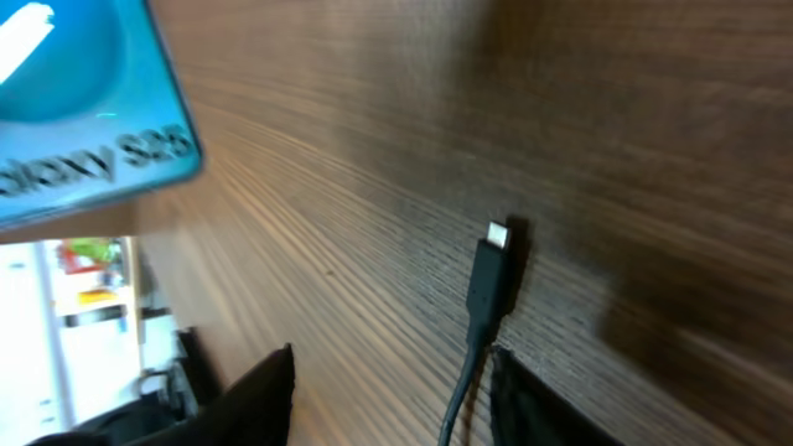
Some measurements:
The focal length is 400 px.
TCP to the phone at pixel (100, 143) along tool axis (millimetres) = 32
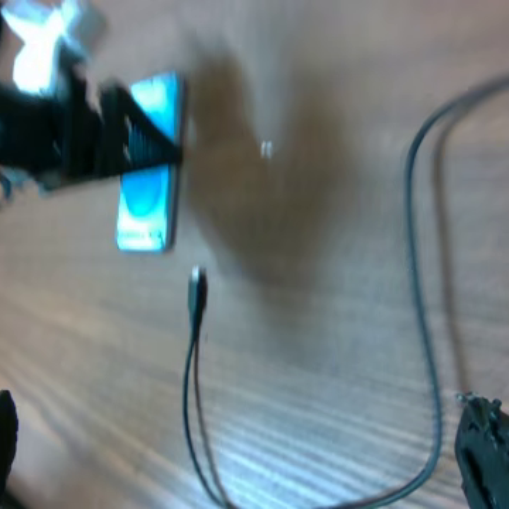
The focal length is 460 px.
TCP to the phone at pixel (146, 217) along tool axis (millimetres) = 281
